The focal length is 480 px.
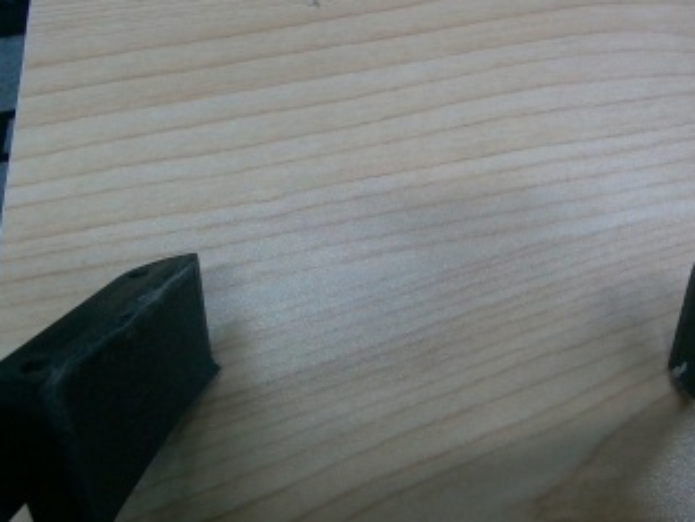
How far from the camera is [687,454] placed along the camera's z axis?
0.096 metres

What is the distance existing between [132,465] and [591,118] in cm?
13.7

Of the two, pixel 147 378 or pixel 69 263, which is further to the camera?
pixel 69 263

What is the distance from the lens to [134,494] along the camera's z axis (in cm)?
8.7

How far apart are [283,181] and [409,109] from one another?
4.2cm

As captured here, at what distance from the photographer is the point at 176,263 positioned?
87 millimetres

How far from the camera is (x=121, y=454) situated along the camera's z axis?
0.232 feet

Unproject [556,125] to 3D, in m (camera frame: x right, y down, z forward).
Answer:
(0.060, -0.039, 0.132)

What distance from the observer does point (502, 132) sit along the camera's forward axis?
0.132 meters

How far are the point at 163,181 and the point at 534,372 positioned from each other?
10.5 centimetres

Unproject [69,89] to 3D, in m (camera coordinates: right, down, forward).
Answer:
(-0.079, -0.049, 0.146)

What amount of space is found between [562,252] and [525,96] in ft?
0.165

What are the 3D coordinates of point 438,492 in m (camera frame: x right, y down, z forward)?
(0.019, 0.047, 0.097)

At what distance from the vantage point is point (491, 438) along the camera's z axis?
10.1 cm

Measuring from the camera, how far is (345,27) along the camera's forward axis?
151 mm

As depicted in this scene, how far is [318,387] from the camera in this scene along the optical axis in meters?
0.108

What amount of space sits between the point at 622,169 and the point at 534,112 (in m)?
0.030

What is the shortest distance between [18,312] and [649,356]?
147 mm

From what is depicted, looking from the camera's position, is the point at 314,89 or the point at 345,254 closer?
the point at 345,254

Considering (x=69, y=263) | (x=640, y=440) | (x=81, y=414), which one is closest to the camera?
(x=81, y=414)

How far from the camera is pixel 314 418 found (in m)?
0.105

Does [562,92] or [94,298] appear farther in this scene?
[562,92]

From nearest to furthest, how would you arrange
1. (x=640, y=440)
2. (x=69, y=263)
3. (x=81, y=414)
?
(x=81, y=414)
(x=640, y=440)
(x=69, y=263)
